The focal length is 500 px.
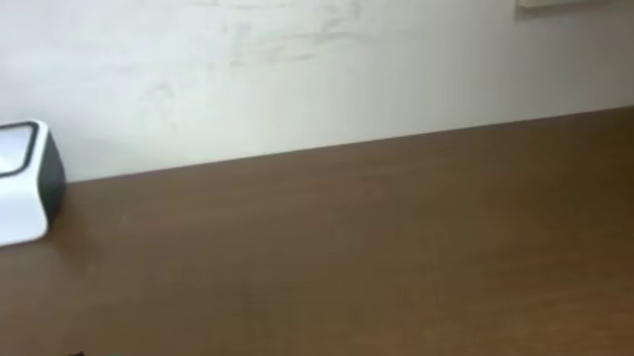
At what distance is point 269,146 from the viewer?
62.7 centimetres

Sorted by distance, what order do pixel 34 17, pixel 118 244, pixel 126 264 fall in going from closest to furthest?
pixel 126 264 → pixel 118 244 → pixel 34 17

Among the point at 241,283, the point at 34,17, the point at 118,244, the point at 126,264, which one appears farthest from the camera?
the point at 34,17

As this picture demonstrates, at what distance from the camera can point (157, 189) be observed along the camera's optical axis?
57.3 centimetres

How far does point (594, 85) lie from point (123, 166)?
0.603 meters

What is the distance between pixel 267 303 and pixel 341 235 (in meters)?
0.104

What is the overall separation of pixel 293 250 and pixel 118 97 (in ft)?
0.976

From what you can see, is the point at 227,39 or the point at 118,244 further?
the point at 227,39

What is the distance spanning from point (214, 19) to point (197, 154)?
0.532 ft

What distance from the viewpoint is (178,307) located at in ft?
1.254

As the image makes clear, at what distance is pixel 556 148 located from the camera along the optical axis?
57.0 cm

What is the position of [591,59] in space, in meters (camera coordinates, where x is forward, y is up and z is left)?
(0.621, 0.147, -0.342)

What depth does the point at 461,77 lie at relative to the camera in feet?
2.014

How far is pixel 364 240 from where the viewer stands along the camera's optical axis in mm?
440

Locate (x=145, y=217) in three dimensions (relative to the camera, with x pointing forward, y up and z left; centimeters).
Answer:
(51.9, -4.1, 17.9)

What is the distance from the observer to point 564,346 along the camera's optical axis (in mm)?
308

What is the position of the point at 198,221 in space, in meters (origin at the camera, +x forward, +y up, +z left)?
(0.498, -0.044, 0.118)

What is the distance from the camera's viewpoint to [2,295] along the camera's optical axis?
1.374 feet

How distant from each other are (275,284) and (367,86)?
30.2cm

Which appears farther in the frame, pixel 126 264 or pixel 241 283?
pixel 126 264

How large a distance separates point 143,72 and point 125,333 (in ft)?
1.046

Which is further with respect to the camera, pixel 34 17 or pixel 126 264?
pixel 34 17

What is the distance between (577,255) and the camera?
0.389 m
